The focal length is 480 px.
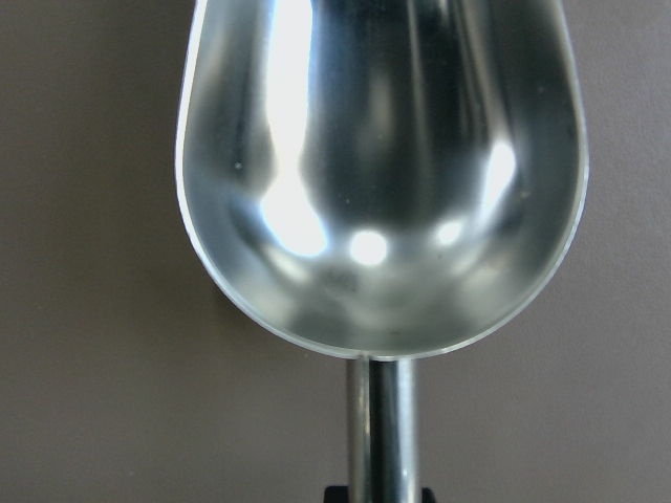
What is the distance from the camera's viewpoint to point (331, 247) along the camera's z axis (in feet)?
0.433

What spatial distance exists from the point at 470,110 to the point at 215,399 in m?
0.131

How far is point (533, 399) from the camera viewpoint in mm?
176

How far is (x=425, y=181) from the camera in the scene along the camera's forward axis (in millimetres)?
135

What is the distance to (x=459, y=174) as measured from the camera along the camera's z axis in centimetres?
13.4

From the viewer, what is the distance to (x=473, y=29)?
0.434ft

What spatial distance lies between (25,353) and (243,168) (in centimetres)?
11.7

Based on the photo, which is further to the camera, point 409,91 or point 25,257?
point 25,257

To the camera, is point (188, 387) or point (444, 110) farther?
point (188, 387)

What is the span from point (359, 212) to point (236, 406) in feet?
0.299

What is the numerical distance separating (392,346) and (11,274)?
142 millimetres

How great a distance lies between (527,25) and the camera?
0.131 m

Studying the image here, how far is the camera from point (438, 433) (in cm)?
17.8

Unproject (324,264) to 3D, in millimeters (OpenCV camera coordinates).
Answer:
(-3, 4, 130)

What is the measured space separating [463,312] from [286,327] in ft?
0.147

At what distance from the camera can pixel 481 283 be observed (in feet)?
0.417

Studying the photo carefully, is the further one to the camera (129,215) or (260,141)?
(129,215)

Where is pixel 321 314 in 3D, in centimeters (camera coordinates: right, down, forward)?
(-0.4, 1.6, 12.3)

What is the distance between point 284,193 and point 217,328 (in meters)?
0.067

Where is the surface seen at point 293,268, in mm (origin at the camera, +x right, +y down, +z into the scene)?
(-12, 5, 128)

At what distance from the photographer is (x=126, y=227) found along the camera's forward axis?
6.62 inches
